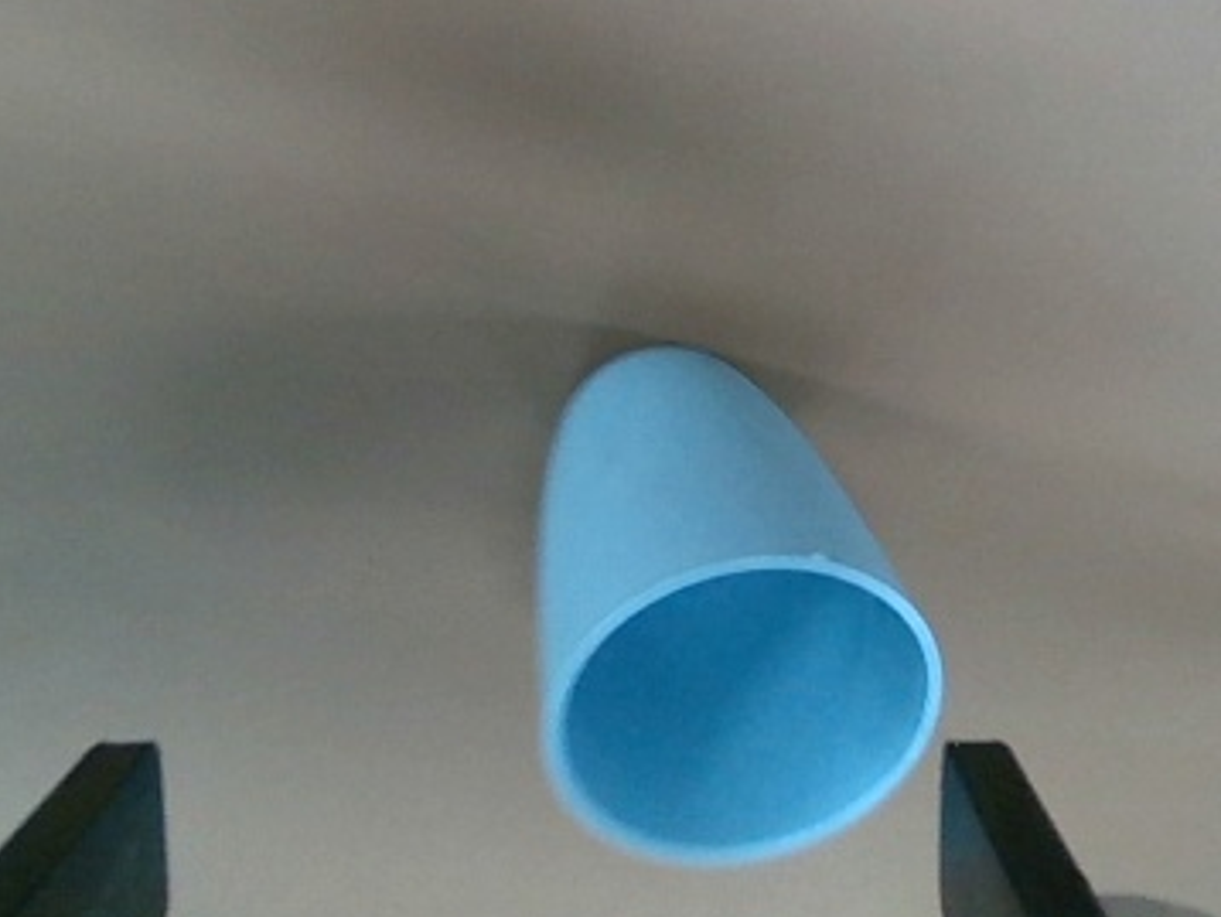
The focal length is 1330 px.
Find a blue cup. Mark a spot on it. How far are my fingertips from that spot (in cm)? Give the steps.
Where the fingertips would meet: at (555, 769), depth ≈ 16.4 cm
Blue cup: at (745, 683), depth ≈ 29.7 cm
Ahead = object depth - fingertip depth = 29.7 - 16.4 = 13.3 cm
Right of the fingertips ≈ 3.4 cm
Down from the fingertips ≈ 3.1 cm
Straight-line distance = √(ahead² + right² + down²) = √(13.3² + 3.4² + 3.1²) = 14.1 cm
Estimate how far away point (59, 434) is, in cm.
33.7
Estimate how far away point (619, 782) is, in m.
0.271
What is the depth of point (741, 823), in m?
0.272
